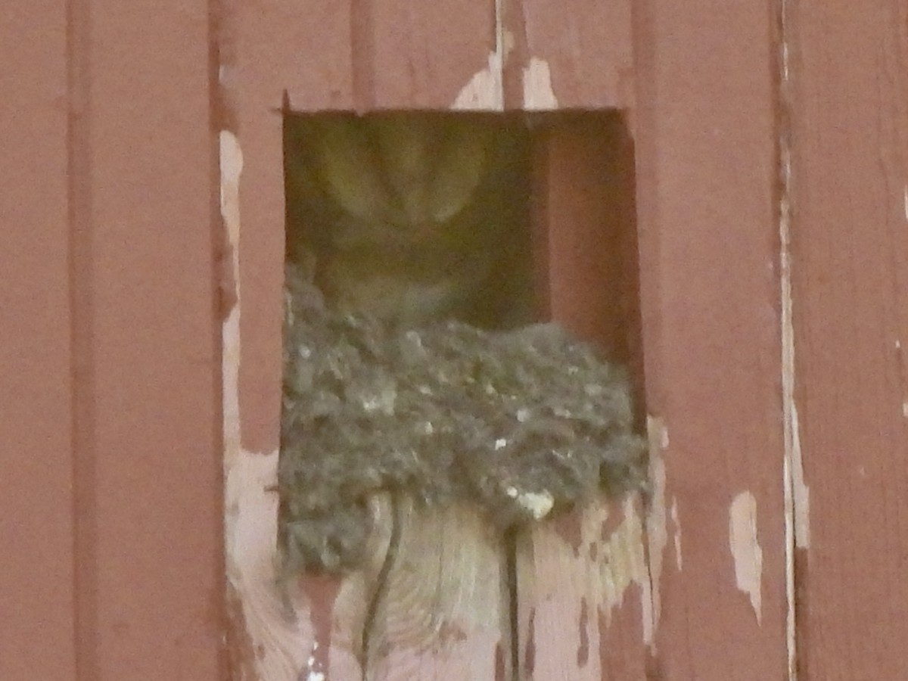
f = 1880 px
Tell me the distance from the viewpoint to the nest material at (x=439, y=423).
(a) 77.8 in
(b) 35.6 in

(b) 35.6 in

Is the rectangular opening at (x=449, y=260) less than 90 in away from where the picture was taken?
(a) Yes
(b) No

(a) Yes

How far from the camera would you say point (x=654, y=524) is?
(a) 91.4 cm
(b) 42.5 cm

(a) 91.4 cm

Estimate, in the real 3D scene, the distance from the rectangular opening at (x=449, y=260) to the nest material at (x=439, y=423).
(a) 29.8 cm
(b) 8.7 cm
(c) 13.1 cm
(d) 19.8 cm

(c) 13.1 cm

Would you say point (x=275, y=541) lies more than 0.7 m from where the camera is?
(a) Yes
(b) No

(a) Yes

